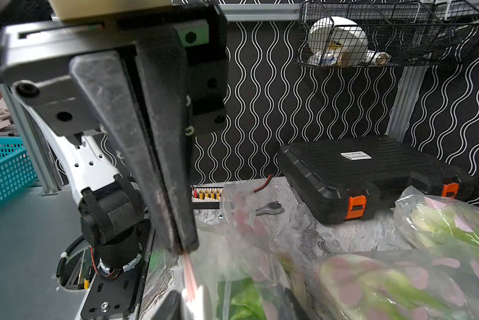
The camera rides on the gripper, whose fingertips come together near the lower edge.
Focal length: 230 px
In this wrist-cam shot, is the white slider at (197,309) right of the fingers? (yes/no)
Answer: No
